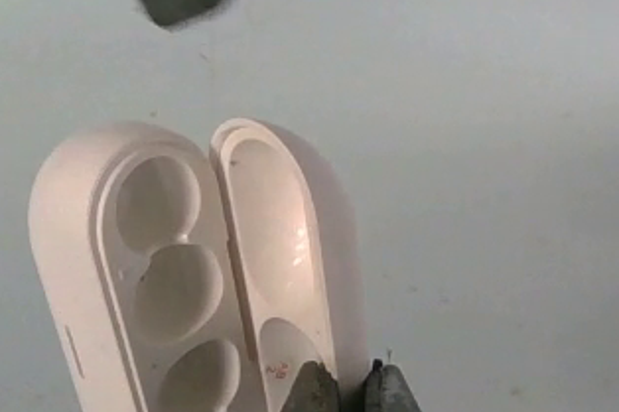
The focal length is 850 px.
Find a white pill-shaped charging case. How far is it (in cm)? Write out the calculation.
Position in the image: (192, 241)
Opposite edges: (62, 341), (356, 249)
Size in the image = sqrt((356 - 62)**2 + (341 - 249)**2) = 308 px
Real size ~ 4.6 cm
Distance from the camera = focal length * real size / size in the image = 850 * 4.6 / 308 = 12.7 cm
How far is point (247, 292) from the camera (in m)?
0.134
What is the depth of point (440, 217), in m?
0.410
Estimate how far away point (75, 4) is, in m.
0.363
